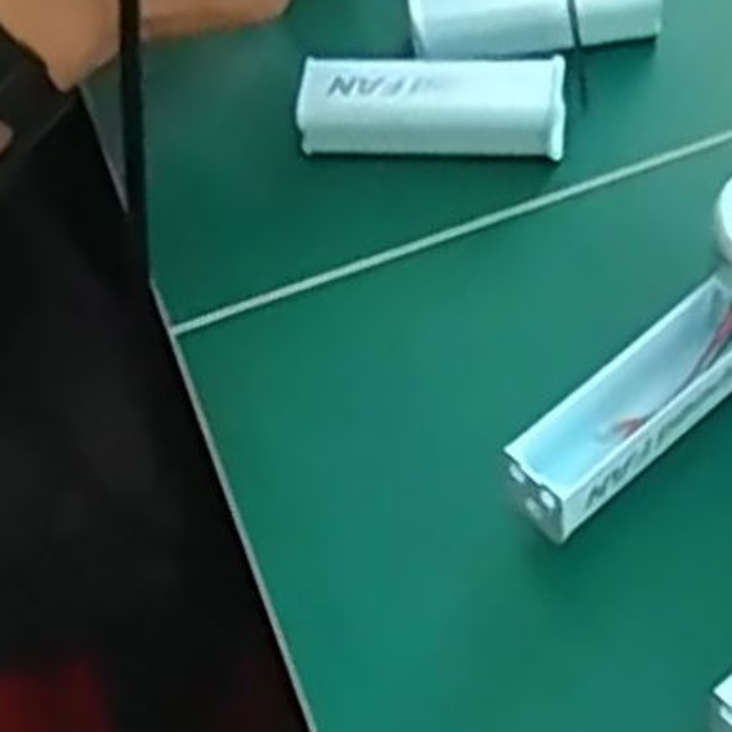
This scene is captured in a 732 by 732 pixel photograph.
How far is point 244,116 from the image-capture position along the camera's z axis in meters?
0.575

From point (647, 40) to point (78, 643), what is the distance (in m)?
0.402

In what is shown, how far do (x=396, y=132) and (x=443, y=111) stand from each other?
0.80 inches

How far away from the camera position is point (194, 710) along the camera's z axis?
0.724 m

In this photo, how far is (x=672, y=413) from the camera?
421 mm

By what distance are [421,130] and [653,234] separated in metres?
0.098

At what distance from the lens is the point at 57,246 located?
609 mm

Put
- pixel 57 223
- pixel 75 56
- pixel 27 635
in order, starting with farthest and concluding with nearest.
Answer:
1. pixel 27 635
2. pixel 57 223
3. pixel 75 56

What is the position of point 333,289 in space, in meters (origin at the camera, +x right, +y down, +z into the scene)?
(-0.012, -0.029, 0.520)

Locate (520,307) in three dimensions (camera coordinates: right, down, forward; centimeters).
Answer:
(5.9, -2.3, 52.1)

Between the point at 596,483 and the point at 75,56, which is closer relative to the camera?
the point at 596,483

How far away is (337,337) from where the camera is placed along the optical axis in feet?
1.710

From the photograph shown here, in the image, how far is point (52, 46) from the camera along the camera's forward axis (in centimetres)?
50.0

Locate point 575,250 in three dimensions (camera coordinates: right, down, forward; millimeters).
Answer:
(79, -44, 515)

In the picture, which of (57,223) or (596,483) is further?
(57,223)

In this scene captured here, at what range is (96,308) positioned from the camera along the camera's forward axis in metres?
0.615

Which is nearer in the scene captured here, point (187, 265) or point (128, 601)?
point (187, 265)

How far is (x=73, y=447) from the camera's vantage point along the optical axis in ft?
2.074

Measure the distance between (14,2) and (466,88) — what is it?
16.6 cm

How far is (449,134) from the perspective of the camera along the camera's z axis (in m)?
0.526

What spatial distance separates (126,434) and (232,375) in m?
0.131

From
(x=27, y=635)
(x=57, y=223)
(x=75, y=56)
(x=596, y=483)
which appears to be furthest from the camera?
(x=27, y=635)

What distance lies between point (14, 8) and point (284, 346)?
0.150m
